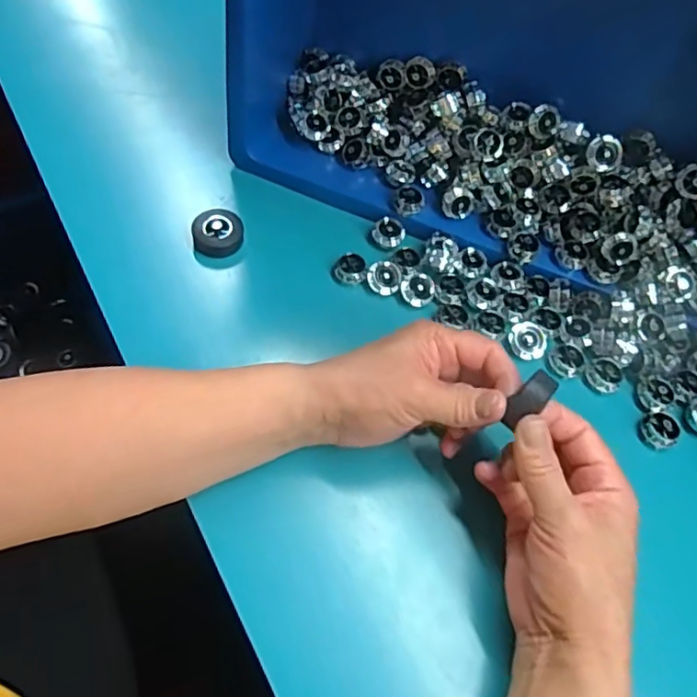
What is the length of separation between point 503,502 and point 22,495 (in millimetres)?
260

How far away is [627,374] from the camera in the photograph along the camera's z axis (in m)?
0.45

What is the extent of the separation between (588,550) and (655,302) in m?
0.22

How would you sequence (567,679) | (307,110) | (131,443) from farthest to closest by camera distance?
1. (307,110)
2. (131,443)
3. (567,679)

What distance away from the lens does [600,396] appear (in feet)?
1.47

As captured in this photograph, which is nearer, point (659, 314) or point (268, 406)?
point (268, 406)

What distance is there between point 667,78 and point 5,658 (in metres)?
0.70

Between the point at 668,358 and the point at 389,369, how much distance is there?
0.745 feet

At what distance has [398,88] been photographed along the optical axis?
0.49 m

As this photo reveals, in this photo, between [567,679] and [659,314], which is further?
[659,314]

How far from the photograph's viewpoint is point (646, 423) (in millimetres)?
433

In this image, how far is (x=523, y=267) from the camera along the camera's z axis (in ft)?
1.55

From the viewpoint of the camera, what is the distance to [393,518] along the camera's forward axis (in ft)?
1.28

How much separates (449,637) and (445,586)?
0.03 meters

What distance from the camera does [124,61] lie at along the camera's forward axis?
1081mm

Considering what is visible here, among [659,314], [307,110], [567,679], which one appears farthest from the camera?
[307,110]

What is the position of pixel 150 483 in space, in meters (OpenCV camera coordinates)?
(-0.109, 0.072, 0.354)

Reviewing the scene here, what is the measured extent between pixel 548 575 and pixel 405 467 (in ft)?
0.38

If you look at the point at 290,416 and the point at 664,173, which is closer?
the point at 290,416

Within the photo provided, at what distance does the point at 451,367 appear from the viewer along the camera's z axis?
1.216 feet

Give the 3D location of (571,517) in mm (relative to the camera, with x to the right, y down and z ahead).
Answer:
(108, 79, 312)

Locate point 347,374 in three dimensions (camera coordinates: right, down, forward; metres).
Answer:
(0.000, 0.013, 0.355)

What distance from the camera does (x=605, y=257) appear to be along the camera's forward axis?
18.39 inches
